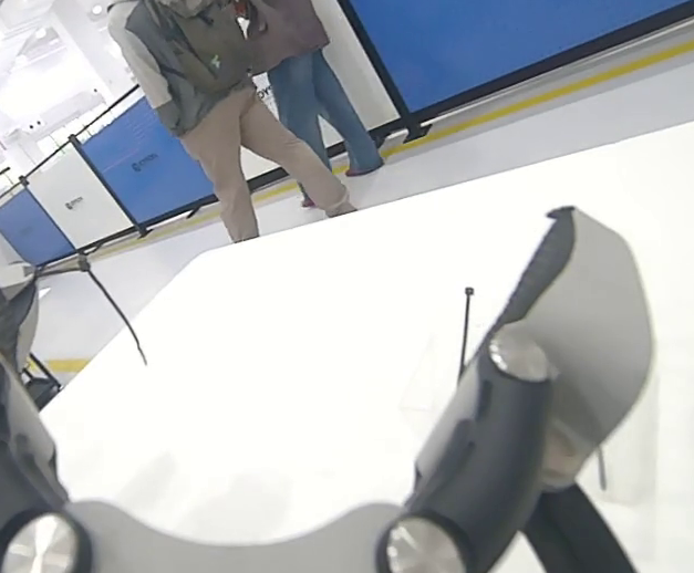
Measured point to point, the surface at (385, 89) and the surface at (586, 399) are 2.57 meters apart.
The scene depth at the surface at (385, 89) is 2.43 meters.
The surface at (28, 226) appears at a camera distance of 4.16 meters.
Seen from the camera, the surface at (428, 99) lies at a depth of 2.40 meters.
Between the surface at (586, 399) and the surface at (74, 20), the one closer to the camera is the surface at (586, 399).
Relative to the camera, the surface at (524, 311) sits at a depth of 0.09 meters.
